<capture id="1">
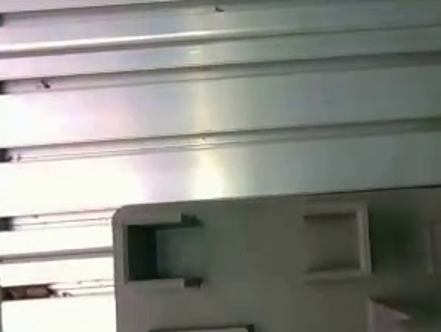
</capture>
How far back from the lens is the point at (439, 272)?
The point at (439, 272) has a depth from the camera of 30.1 centimeters.
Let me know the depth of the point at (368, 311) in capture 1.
The point at (368, 311) in capture 1 lies at roughly 32.0 centimeters from the camera.
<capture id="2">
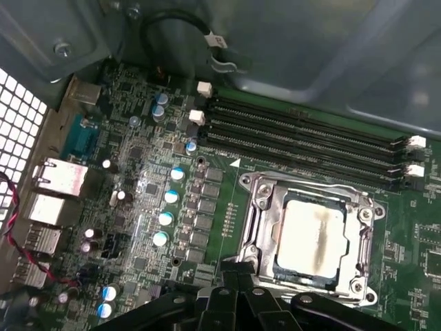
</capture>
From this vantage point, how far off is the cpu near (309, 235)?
From where the picture was taken, the cpu near (309, 235) is about 17.4 centimeters away.
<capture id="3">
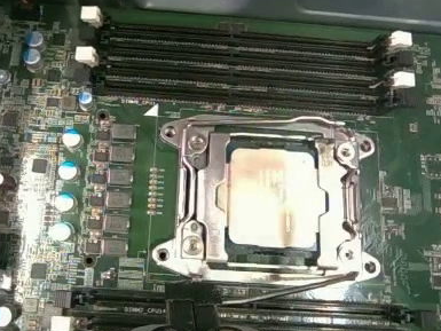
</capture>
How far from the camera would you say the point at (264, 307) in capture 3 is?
The point at (264, 307) in capture 3 has a depth from the camera of 20.8 centimeters.
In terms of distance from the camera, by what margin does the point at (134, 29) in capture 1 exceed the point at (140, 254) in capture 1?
Along the optical axis, the point at (134, 29) in capture 1 is offset behind the point at (140, 254) in capture 1 by 5.0 centimeters.
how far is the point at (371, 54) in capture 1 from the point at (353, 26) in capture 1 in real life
The point at (371, 54) in capture 1 lies at a distance from the point at (353, 26) in capture 1 of about 2.0 centimeters.
